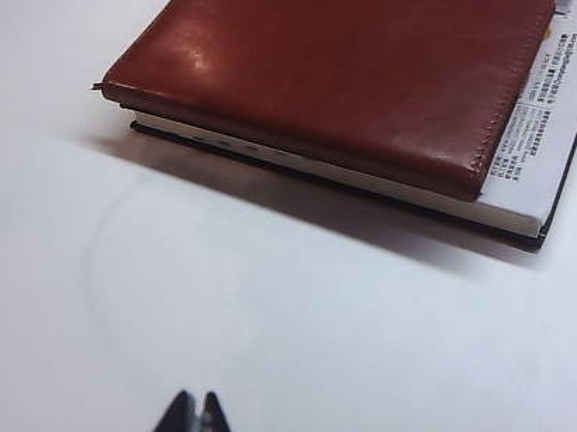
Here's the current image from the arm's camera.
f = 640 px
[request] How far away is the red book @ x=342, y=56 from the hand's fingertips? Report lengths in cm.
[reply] Distance from the fingertips to the red book @ x=342, y=56: 26.0 centimetres.
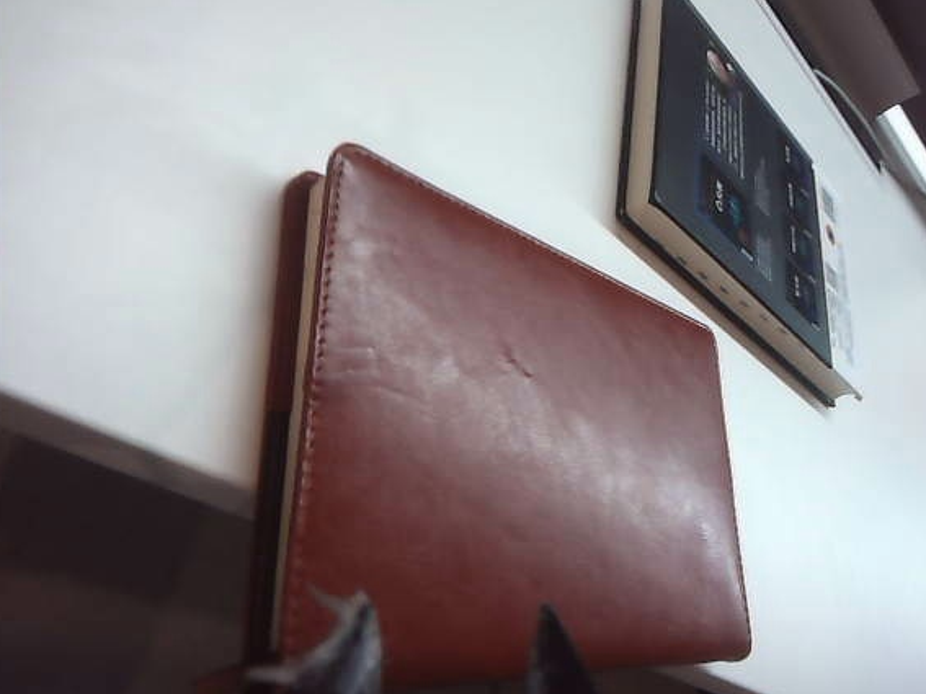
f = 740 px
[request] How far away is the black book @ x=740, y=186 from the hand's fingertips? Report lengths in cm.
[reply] Distance from the fingertips to the black book @ x=740, y=186: 38.3 centimetres.
